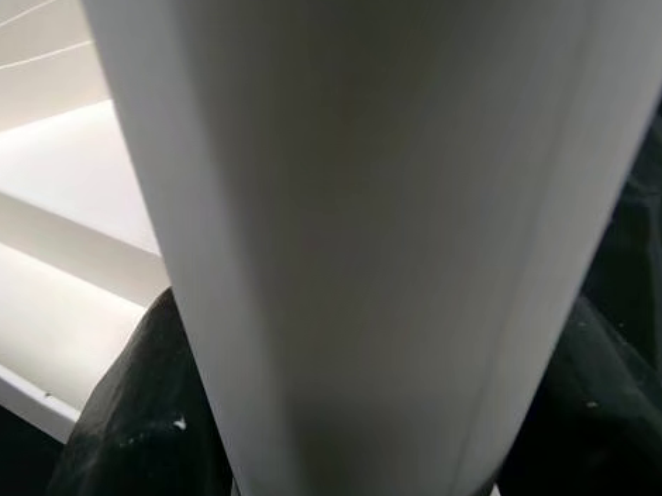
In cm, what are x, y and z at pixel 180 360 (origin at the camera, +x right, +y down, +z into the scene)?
(-1.7, 1.2, 6.3)

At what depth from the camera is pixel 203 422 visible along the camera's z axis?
0.061 m

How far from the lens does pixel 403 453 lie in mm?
58

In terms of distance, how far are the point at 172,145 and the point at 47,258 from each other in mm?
174

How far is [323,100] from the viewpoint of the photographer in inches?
1.88

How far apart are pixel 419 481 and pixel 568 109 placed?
1.55 inches

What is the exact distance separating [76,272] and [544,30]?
0.187m

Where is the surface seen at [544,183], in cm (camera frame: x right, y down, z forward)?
(2.0, -0.6, 5.6)

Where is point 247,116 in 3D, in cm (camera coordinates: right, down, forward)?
(-0.7, -1.2, 4.9)

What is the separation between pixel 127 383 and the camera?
62mm

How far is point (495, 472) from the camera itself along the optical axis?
6.5cm

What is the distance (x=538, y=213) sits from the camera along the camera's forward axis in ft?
0.189

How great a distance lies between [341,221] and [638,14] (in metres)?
0.031

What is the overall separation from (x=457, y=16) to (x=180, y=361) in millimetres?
45

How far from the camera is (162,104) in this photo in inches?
2.04

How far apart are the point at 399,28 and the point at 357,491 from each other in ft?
0.151

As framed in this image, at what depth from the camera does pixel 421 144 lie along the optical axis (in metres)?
0.051

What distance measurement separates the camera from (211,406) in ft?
0.206
